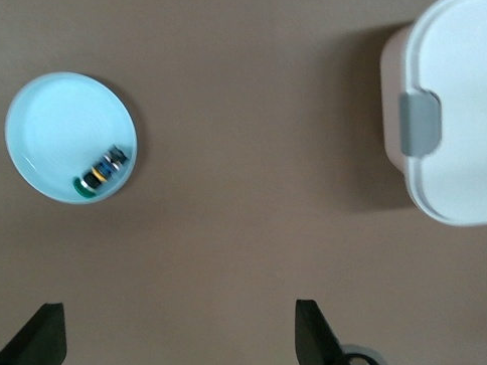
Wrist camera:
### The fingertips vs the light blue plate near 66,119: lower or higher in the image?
Lower

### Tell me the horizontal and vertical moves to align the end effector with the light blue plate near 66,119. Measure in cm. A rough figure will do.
Left: 19 cm; up: 9 cm

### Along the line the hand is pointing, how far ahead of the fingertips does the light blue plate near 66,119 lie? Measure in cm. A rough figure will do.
40 cm

